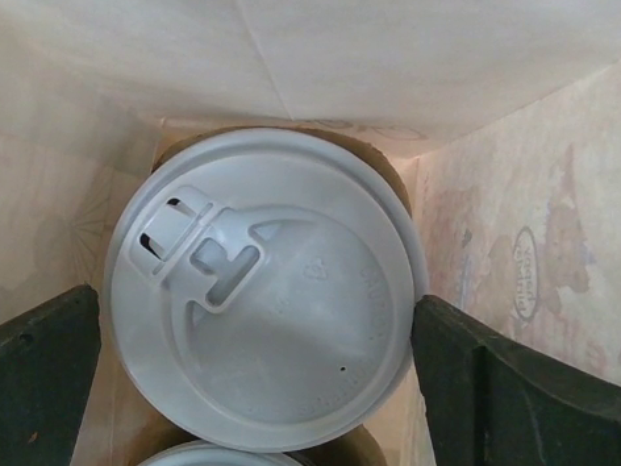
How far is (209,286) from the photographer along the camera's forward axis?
0.140 metres

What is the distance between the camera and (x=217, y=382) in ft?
0.465

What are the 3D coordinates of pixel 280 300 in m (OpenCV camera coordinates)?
(-0.008, 0.017, 0.144)

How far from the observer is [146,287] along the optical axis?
137 mm

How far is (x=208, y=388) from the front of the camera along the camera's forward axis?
0.142 metres

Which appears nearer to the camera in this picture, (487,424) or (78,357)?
(487,424)

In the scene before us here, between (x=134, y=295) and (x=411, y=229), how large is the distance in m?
0.072

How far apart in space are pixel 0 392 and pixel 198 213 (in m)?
0.061

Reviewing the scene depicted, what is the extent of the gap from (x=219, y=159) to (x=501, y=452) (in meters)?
0.089

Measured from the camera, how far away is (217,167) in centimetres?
13.9

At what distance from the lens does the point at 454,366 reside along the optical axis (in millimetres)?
114

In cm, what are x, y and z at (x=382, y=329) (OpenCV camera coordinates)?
(1.8, 2.5, 14.7)

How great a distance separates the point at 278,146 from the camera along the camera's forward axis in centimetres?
14.3

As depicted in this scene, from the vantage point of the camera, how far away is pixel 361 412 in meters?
0.145

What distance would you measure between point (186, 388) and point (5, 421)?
5.0 centimetres

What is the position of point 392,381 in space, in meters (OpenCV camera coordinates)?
(0.021, 0.039, 0.148)

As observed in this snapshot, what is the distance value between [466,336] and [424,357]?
0.028 meters

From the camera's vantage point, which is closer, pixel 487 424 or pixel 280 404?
pixel 487 424

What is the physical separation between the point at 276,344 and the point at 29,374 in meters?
0.059

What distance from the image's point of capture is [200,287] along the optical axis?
139 mm
